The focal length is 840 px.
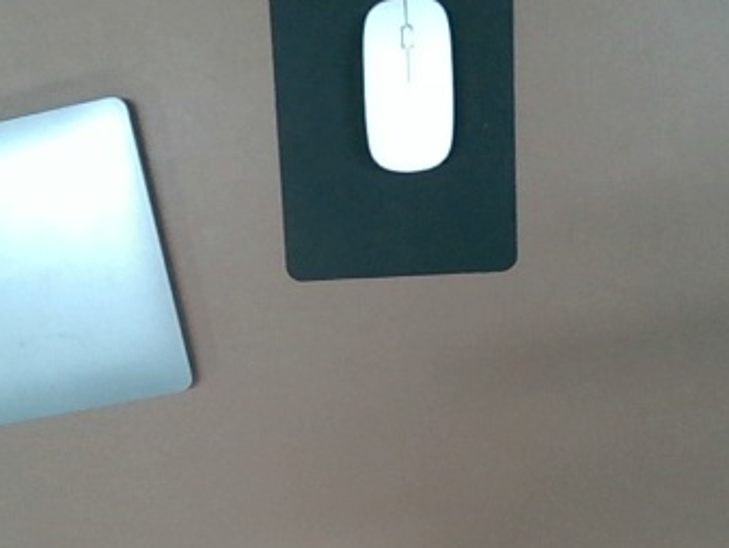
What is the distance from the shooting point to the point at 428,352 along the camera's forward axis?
61.2 centimetres

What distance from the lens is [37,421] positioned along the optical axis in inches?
24.35

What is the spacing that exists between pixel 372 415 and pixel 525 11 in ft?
0.991

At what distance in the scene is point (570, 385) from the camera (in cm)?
61.5

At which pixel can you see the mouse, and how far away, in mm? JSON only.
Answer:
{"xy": [404, 85], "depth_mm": 564}

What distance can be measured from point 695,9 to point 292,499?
17.67 inches

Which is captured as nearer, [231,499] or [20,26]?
[20,26]

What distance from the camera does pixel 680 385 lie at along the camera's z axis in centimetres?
61.5

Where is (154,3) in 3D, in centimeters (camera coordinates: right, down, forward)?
(-14.4, -18.4, 58.0)

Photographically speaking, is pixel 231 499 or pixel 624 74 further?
pixel 231 499

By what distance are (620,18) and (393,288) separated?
238 millimetres

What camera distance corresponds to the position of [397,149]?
574 mm

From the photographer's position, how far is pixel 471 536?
0.631 metres

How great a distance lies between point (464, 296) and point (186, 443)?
235 millimetres

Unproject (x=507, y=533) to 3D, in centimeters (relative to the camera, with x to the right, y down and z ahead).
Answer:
(11.0, 20.0, 63.1)

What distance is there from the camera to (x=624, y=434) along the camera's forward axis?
62.0cm

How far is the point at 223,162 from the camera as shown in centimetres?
59.4
